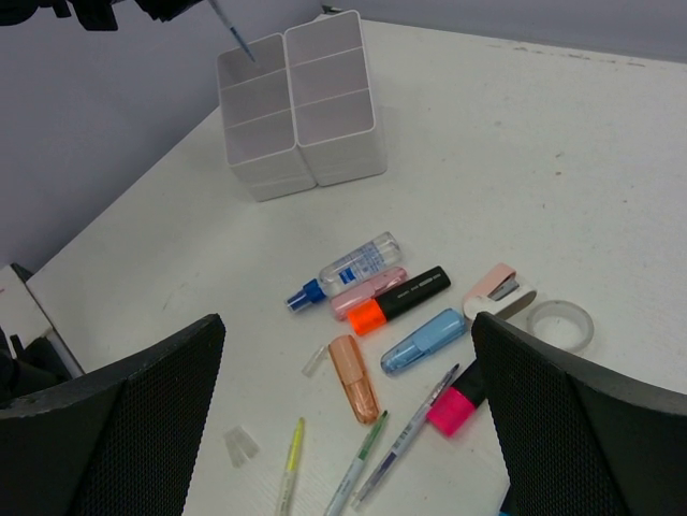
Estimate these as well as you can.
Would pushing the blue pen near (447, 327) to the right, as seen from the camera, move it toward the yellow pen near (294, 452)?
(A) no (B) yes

(A)

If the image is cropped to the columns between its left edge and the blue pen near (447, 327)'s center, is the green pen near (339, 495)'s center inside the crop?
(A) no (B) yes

(B)

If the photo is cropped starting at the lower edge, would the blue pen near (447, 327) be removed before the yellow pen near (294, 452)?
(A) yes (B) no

(B)

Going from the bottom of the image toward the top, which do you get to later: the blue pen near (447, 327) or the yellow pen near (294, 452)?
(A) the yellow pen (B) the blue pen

(B)

